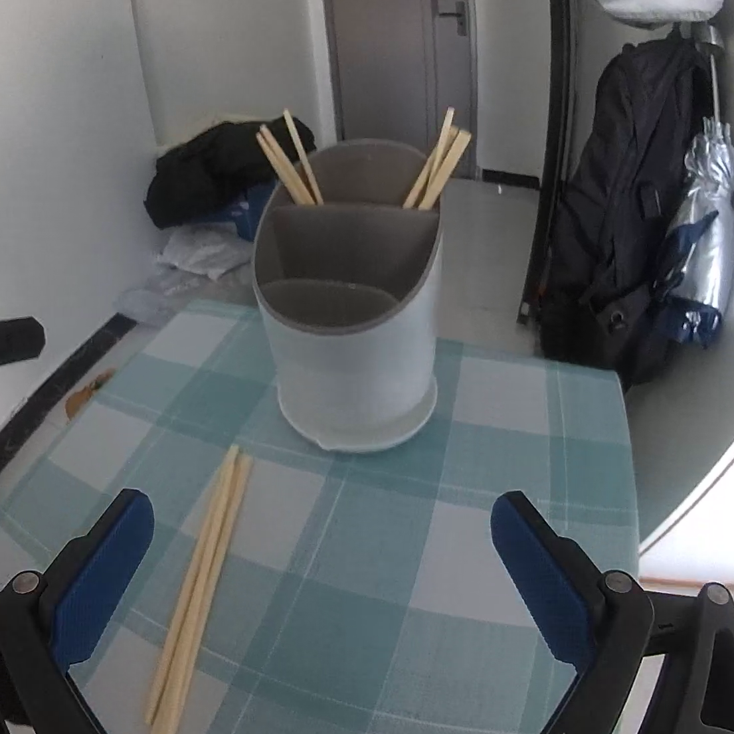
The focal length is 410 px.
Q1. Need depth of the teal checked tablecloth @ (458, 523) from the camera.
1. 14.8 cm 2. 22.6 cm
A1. 2. 22.6 cm

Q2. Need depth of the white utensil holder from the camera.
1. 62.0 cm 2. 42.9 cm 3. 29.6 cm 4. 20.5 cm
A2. 4. 20.5 cm

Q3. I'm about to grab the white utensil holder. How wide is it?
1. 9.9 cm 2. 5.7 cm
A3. 1. 9.9 cm

